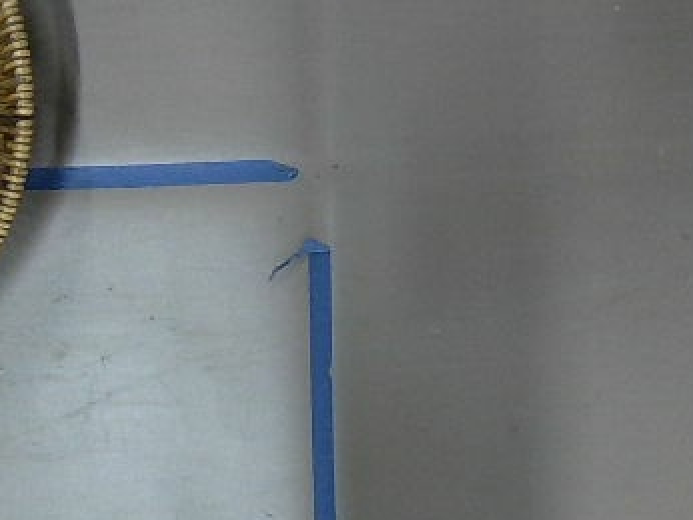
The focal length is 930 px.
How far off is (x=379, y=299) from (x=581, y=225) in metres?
0.092

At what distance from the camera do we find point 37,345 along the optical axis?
0.405 meters

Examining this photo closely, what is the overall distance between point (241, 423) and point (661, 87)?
0.231 meters

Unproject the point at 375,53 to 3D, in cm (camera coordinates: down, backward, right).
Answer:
(-8.7, -40.1, 1.2)

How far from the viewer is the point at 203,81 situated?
39.9 cm

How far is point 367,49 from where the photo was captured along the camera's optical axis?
40.0cm

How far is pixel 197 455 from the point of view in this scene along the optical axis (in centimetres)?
41.2

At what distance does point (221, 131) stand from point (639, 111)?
177 millimetres

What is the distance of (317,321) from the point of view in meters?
0.409

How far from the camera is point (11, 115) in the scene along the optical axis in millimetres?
373

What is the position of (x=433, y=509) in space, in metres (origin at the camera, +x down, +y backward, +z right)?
(0.114, -0.419, 0.040)

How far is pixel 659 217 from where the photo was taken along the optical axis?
0.411 meters

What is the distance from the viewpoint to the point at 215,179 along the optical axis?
402 millimetres

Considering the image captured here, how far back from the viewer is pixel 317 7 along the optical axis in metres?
0.398

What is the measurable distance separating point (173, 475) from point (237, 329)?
74 mm

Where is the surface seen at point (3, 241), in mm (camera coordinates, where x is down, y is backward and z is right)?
(-8, -371, -140)

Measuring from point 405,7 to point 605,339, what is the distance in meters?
0.167

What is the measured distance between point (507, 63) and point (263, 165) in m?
0.111
